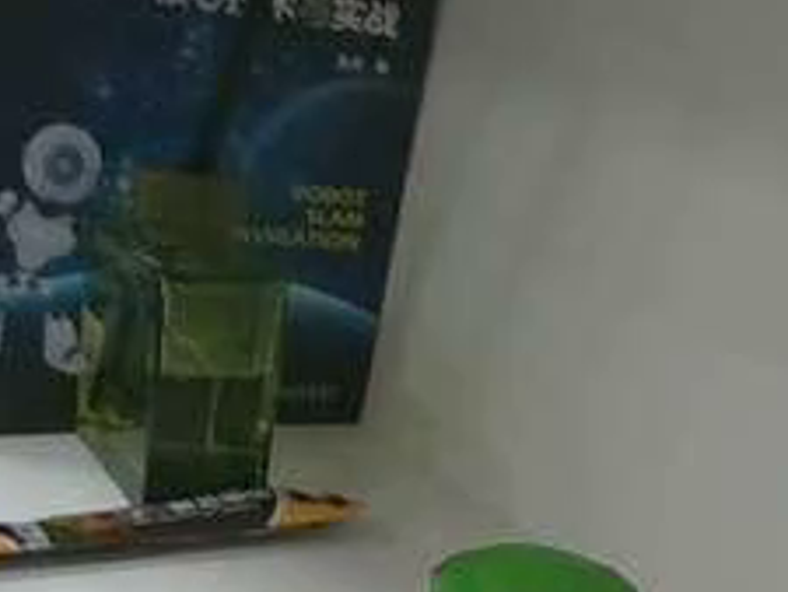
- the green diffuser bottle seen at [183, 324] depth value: 18 inches
